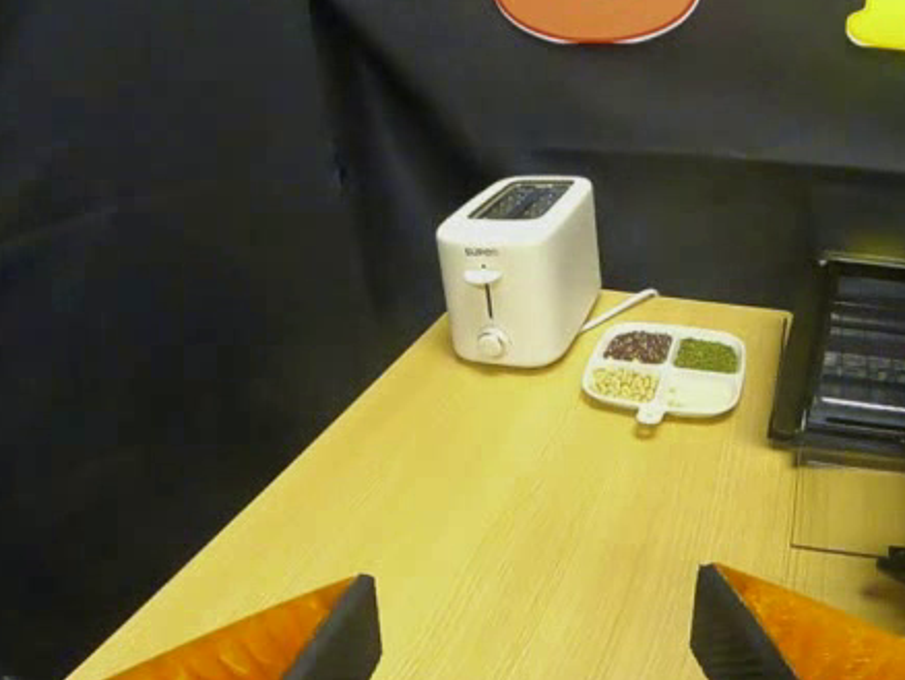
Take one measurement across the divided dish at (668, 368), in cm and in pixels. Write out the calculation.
True span ≈ 14.9 cm
Opposite edges: (585, 366), (742, 385)
Span in the image = sqrt((742 - 585)^2 + (385 - 366)^2) = 158 px
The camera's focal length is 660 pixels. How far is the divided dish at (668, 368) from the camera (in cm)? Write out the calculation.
Distance from the camera = focal length * true span / span in the image = 660 * 14.9 / 158 = 62.2 cm
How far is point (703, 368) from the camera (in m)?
0.60
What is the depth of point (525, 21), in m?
0.72
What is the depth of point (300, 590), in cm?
39.1
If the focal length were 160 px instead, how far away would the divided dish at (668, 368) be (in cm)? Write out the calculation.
Distance from the camera = focal length * true span / span in the image = 160 * 14.9 / 158 = 15.1 cm
